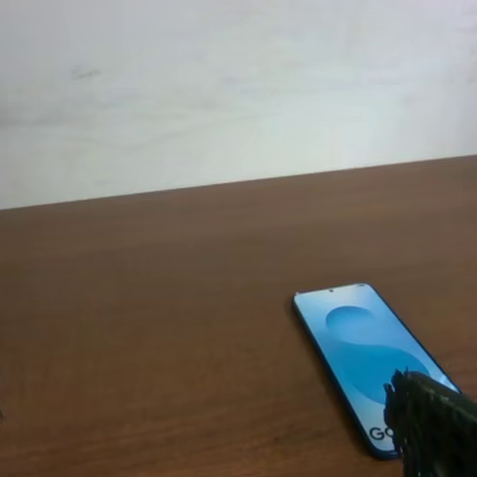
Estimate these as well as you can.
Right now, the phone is 10.6 in from the gripper tips.
